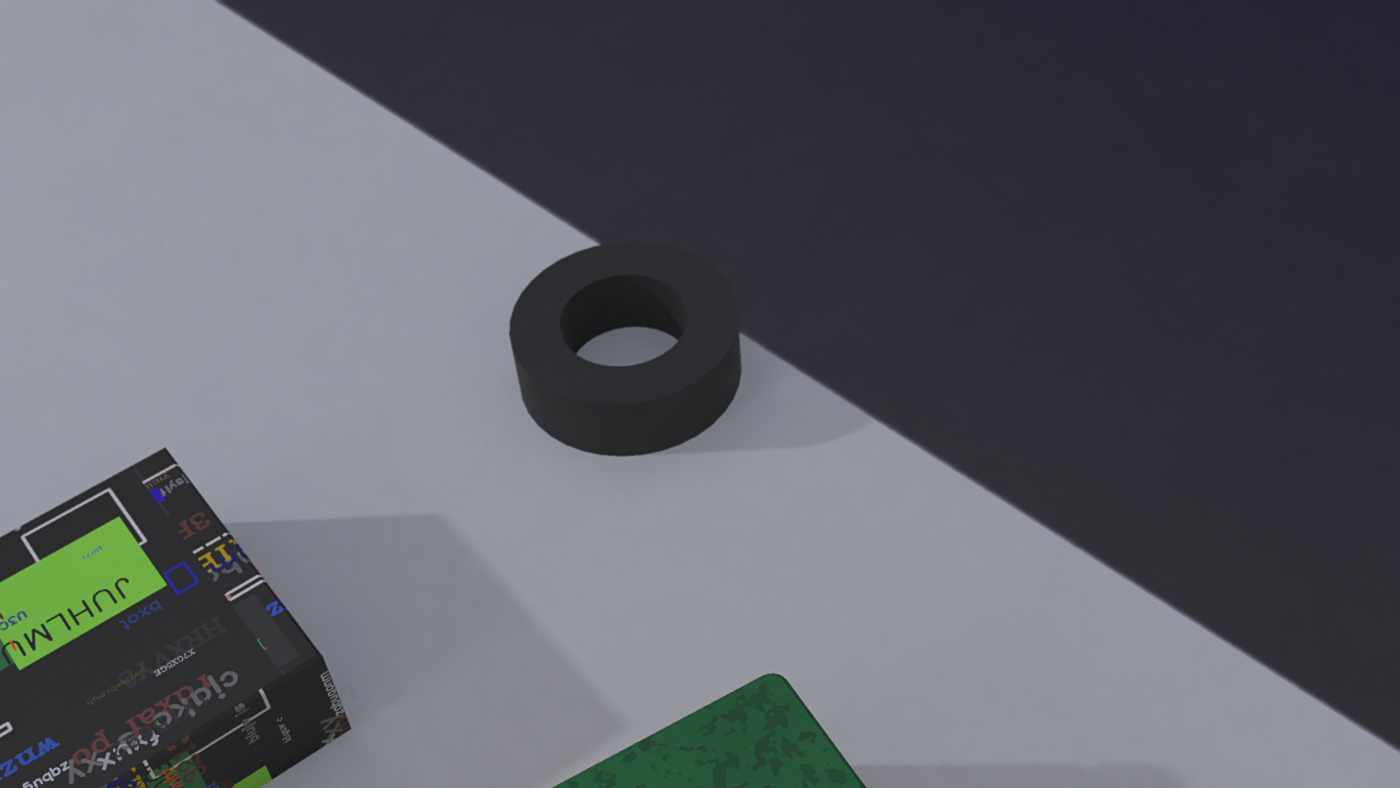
[request] Looking at this photo, would you say pixel x=46, y=743 is nearer to the camera than pixel x=1394, y=463? Return a boolean.
[reply] true
[request] Find the depth of pixel x=1163, y=129. Use metres.
[reply] about 1.790 metres
[request] Could you tell me how far apart pixel x=174, y=548 and pixel x=1394, y=463 really are? Use metres.
[reply] about 1.308 metres
[request] Please report the distance between the lens and pixel x=23, y=771. Use metres.
[reply] about 0.341 metres
[request] is the camera less than 0.78 metres away from pixel x=43, y=523
Return a boolean.
[reply] true
[request] Distance of pixel x=174, y=548 from the lens? Use metres.
[reply] about 0.376 metres
[request] Between pixel x=46, y=743 and pixel x=23, y=771, how far is it? Use metres.
[reply] about 0.007 metres
